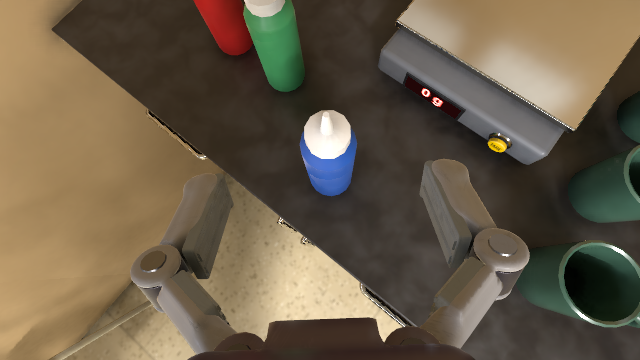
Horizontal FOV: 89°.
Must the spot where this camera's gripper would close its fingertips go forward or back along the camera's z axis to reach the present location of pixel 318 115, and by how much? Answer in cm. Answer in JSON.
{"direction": "forward", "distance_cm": 17.0}

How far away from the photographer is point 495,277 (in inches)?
3.16

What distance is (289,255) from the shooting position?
1304mm

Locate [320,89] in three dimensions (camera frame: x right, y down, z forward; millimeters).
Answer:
(1, -131, 475)

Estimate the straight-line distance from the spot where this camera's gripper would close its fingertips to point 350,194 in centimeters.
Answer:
31.9

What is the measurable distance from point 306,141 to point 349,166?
6.2 cm

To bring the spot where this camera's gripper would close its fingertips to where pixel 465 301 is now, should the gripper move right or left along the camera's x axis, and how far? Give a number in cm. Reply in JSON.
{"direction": "right", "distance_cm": 3.1}

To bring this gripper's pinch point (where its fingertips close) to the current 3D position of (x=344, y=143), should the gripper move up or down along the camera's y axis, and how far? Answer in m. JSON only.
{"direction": "up", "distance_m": 0.032}

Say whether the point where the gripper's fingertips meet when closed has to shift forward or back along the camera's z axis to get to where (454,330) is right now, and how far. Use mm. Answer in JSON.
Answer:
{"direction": "back", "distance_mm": 47}

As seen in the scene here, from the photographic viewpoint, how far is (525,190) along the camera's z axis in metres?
0.426

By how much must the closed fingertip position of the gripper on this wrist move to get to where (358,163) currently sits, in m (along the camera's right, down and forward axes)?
(0.051, -0.023, 0.326)

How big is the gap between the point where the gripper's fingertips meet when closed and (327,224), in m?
0.314

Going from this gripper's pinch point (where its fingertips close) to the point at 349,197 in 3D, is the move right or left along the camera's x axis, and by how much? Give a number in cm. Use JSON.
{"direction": "right", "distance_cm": 3.8}

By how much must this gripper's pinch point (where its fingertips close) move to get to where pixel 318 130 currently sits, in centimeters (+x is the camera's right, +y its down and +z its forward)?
(-0.3, -4.3, 16.3)

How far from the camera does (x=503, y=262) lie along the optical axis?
0.080 metres

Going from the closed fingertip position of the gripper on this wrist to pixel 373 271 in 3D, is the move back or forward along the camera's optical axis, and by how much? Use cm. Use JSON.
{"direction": "forward", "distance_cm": 29.2}

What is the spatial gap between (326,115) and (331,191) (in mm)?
163

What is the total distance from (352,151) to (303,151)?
0.046 metres

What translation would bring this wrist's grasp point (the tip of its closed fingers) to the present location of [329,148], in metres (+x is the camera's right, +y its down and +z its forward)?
(0.007, -0.028, 0.162)

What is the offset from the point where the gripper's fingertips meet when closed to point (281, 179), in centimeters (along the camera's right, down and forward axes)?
(-5.4, -0.1, 32.6)
